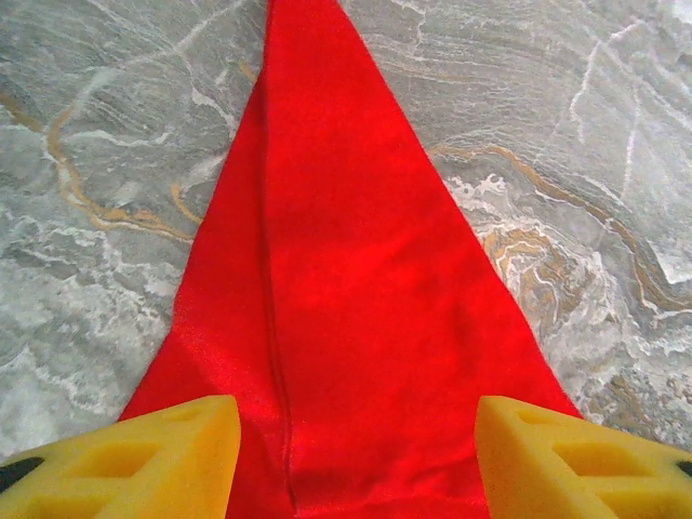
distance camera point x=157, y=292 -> 12.3 centimeters.
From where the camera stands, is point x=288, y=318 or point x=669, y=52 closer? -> Point x=288, y=318.
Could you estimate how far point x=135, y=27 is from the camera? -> 11.9 centimeters.
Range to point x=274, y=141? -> 12.7 centimeters.
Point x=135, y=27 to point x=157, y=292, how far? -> 7.5 centimeters.
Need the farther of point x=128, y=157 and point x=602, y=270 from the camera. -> Point x=602, y=270.
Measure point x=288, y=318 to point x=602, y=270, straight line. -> 11.8 centimeters.
